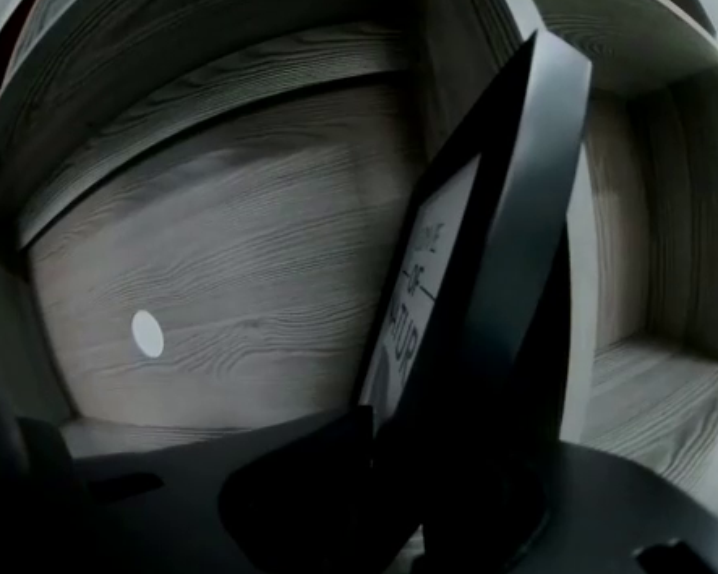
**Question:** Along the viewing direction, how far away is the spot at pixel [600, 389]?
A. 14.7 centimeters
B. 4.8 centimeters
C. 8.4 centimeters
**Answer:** A.

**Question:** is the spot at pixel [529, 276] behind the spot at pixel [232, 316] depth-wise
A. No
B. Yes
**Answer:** A.

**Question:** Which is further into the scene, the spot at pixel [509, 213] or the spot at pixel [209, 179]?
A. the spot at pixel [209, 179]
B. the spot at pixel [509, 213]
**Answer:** A.

